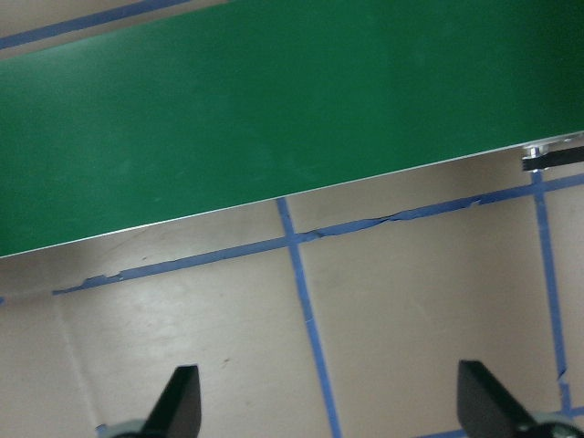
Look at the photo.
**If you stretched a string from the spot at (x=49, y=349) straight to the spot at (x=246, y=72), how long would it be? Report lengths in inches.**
About 13.9 inches.

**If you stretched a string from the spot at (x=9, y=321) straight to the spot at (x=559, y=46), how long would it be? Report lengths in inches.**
About 22.2 inches.

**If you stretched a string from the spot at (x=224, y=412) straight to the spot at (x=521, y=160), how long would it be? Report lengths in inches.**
About 15.4 inches.

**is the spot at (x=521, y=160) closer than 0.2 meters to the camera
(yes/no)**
no

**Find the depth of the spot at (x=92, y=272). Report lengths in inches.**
Looks like 16.8 inches.

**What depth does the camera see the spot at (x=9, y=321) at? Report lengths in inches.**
Approximately 17.2 inches.

